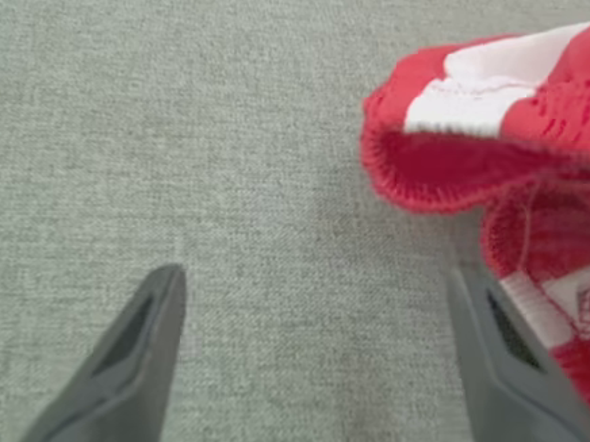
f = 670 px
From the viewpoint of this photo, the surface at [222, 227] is 15 cm away.
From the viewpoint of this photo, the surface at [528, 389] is 8 cm away.
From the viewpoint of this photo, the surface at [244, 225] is 15 cm away.
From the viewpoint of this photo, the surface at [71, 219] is 15 cm away.
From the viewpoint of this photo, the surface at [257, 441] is 12 cm away.
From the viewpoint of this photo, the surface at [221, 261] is 15 cm away.
